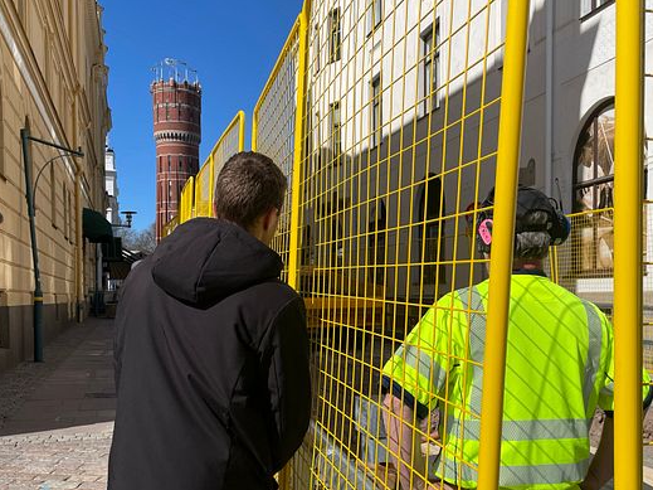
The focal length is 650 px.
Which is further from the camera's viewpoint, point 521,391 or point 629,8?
point 521,391

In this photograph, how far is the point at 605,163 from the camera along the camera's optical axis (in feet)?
37.1

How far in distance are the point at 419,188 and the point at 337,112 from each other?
778mm

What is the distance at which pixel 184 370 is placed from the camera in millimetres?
1736

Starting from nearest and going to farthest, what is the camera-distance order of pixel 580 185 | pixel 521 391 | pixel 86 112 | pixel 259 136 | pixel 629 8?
pixel 629 8, pixel 521 391, pixel 259 136, pixel 580 185, pixel 86 112

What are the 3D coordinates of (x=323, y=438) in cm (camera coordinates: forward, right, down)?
(254, -1, 75)

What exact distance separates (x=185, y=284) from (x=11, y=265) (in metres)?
11.1

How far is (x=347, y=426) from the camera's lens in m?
2.35

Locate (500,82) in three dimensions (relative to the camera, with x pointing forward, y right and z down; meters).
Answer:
(1.42, 0.38, -0.36)

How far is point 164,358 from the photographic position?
5.86ft

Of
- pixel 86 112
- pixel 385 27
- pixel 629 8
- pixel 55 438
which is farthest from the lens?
pixel 86 112

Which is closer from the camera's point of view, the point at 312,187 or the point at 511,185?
the point at 511,185

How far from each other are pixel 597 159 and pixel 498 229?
37.7ft

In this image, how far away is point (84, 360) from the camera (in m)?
12.7

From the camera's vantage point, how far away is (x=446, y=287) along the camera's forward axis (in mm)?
1767

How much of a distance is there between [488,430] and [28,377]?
416 inches

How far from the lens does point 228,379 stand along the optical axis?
66.9 inches

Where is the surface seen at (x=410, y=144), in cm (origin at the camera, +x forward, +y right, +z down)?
(191, 25, -30)

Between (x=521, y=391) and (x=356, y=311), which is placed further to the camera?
(x=356, y=311)

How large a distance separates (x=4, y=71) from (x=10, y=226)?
8.68 feet

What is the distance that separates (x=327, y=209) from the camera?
2.69 meters

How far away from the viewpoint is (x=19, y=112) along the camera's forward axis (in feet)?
42.5

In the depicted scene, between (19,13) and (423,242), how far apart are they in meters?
13.5
